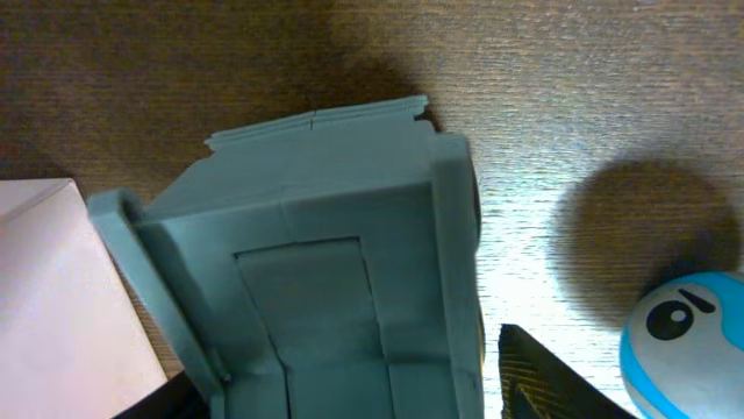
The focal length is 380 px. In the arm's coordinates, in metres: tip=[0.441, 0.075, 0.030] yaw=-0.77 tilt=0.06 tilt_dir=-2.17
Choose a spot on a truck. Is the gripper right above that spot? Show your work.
Truck: pixel (337, 395)
Spot straight below the gripper: (367, 258)
Error right in the image ~ -0.006 m
Error up in the image ~ 0.011 m, ignoring height (the point only appears below the landing spot because of the viewpoint)
Image right, in the arm's axes = (cos(yaw), sin(yaw)) = (cos(-0.77), sin(-0.77)) = (0.718, -0.696)
Image up, in the arm's axes = (-sin(yaw), cos(yaw)) = (0.696, 0.718)
Move = error right * image right + error up * image up = -0.006 * (0.718, -0.696) + 0.011 * (0.696, 0.718) = (0.003, 0.012) m
New position = tip + move = (0.441, 0.075) + (0.003, 0.012) = (0.444, 0.087) m
Length of the move = sqrt(0.003**2 + 0.012**2) = 0.012 m
Lined up (within 0.02 m)? 0.012 < 0.02, so yes
